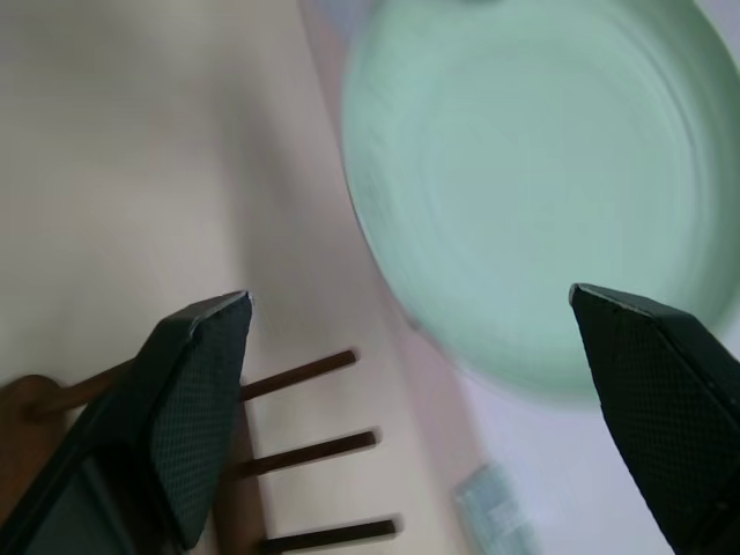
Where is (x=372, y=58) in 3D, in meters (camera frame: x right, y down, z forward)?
(0.004, -0.097, 0.202)

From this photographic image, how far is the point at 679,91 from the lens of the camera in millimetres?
217

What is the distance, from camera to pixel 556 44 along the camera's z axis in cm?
21.5

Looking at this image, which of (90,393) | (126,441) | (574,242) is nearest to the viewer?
(126,441)

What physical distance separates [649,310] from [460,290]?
124 mm

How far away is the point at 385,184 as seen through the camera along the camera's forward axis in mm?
201

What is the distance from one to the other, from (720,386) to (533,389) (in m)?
0.135

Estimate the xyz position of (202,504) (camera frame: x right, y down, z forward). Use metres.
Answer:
(-0.026, 0.037, 0.073)

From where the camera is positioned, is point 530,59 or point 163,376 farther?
point 530,59

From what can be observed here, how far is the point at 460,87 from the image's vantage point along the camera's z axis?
21.1 cm

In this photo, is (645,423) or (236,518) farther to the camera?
(236,518)

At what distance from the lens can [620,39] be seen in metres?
0.216

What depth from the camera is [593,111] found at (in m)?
0.218

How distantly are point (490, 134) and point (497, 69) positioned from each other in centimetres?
3.1

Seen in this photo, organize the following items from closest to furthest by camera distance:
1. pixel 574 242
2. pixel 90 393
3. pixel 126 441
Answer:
pixel 126 441 < pixel 90 393 < pixel 574 242

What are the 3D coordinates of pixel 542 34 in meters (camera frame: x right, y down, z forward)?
(0.084, -0.115, 0.214)

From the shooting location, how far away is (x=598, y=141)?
21.8cm

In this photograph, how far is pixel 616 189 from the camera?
217 mm

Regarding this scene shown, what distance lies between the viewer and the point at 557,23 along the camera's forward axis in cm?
21.5

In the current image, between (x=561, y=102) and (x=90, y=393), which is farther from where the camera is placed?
(x=561, y=102)

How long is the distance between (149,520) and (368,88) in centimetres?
18.4

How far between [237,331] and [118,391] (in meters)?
0.032
